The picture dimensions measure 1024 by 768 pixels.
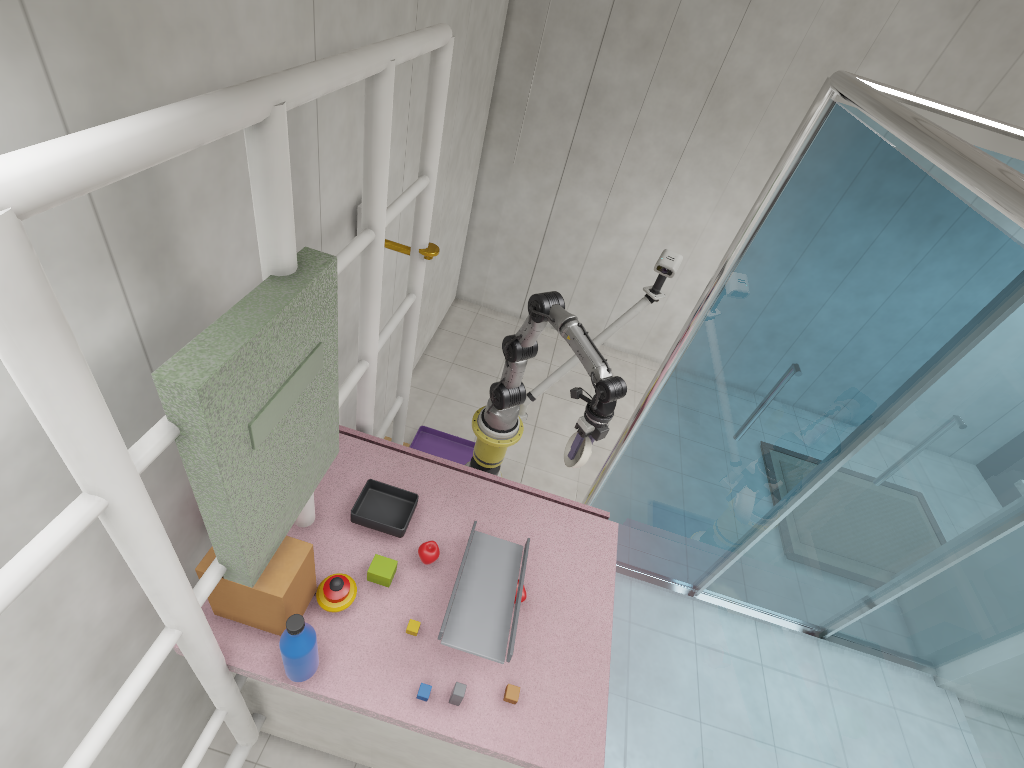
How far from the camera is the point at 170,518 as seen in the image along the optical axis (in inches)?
41.91

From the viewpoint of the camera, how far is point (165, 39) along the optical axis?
2.281 ft

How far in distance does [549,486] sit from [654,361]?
1.509m

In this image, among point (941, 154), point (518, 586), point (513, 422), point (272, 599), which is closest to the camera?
point (941, 154)

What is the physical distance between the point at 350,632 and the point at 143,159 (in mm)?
1039

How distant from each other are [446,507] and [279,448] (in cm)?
65.0

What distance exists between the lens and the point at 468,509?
4.773 ft

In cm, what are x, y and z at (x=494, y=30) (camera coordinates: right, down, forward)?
(-8.4, -169.1, 238.4)

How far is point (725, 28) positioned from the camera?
2.366 meters

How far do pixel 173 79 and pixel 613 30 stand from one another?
7.821ft

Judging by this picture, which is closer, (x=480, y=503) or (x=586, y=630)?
(x=586, y=630)

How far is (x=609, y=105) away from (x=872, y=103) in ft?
6.931

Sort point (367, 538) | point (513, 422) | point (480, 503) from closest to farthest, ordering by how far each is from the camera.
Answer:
point (367, 538), point (480, 503), point (513, 422)

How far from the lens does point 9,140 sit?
548 mm

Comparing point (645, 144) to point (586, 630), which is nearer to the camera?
point (586, 630)

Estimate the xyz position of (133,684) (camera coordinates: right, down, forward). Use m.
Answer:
(-0.585, 0.464, 0.770)

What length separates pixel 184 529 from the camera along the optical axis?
44.50 inches

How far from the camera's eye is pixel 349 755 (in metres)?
1.586

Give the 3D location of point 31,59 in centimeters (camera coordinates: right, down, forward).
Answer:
(-52.5, -35.5, 54.5)

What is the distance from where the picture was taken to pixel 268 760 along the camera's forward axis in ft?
5.219

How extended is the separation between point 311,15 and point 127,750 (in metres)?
1.703

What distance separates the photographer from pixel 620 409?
319.2 centimetres

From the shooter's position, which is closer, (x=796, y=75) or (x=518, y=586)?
(x=518, y=586)
